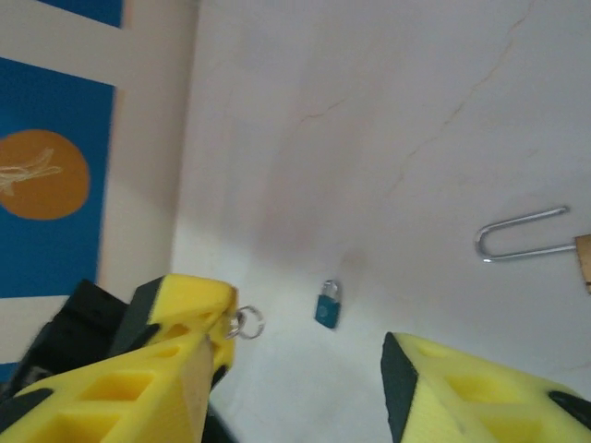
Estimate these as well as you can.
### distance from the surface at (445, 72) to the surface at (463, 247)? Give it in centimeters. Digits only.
12.6

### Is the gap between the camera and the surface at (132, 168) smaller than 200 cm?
Yes.

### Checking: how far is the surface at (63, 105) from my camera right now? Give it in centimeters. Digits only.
64.6

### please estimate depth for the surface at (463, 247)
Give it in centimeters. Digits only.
24.0

